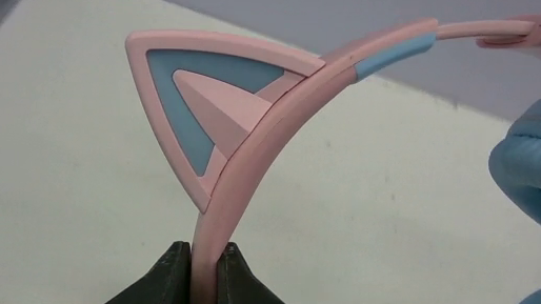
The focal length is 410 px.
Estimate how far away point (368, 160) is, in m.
0.555
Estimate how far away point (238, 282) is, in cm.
10.2
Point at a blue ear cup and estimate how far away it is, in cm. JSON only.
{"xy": [527, 163], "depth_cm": 14.1}
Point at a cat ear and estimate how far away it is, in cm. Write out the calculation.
Pixel: (201, 105)
Edges: (136, 32), (253, 128)
Apparent size = sqrt((253 - 136)^2 + (128 - 32)^2) = 151 px
Actual size ≈ 4.0 cm
Depth = focal length * actual size / apparent size = 410 * 4.0 / 151 = 10.9 cm
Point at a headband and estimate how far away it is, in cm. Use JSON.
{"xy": [243, 147], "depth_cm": 11.4}
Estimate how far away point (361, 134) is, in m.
0.573
